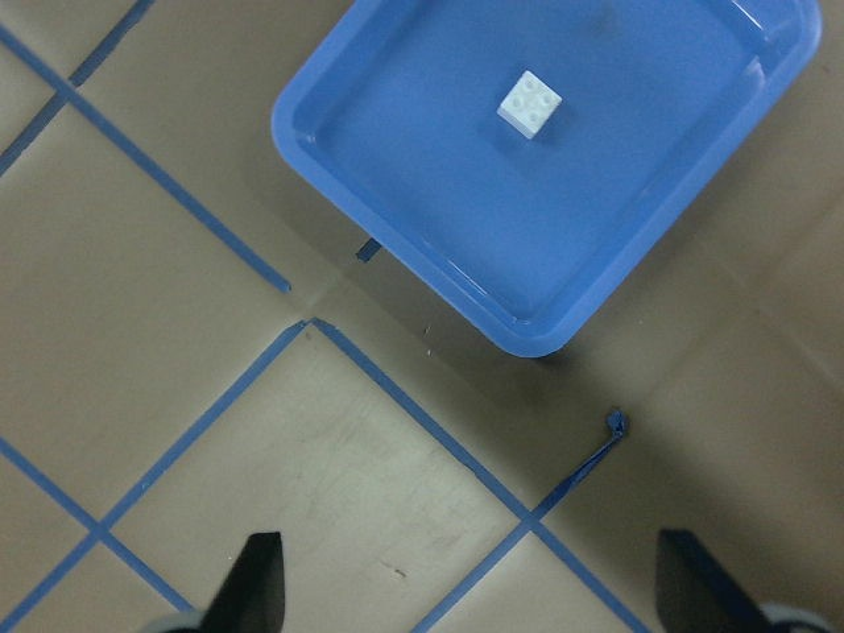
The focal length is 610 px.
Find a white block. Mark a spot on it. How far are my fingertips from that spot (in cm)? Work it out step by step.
Where the fingertips would meet: at (472, 537), depth ≈ 16.0 cm
White block: at (532, 102), depth ≈ 45.9 cm
Ahead = object depth − fingertip depth = 45.9 − 16.0 = 29.9 cm
Right of the fingertips ≈ 6.7 cm
Down from the fingertips ≈ -21.9 cm
Straight-line distance = √(ahead² + right² + down²) = √(29.9² + 6.7² + (-21.9)²) = 37.7 cm
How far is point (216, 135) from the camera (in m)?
0.467
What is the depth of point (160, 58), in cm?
46.1
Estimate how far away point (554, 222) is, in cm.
47.5
